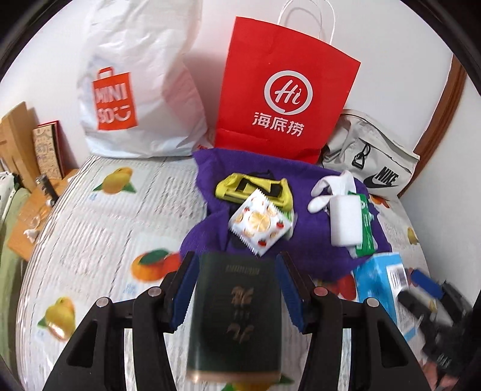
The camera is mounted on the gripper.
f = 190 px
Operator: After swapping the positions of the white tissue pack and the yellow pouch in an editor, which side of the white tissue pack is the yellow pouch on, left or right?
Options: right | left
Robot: right
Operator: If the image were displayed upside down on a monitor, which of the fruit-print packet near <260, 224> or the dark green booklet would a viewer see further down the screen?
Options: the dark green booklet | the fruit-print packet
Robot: the fruit-print packet
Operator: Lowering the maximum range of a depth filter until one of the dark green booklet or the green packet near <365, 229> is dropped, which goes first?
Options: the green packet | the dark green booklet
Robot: the green packet
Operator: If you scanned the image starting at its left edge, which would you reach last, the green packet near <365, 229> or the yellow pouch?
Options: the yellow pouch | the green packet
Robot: the green packet
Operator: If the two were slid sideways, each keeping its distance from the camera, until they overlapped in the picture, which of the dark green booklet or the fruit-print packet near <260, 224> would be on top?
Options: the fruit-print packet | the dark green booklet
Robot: the dark green booklet
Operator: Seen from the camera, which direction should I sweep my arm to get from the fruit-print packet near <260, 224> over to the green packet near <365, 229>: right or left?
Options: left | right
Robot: right
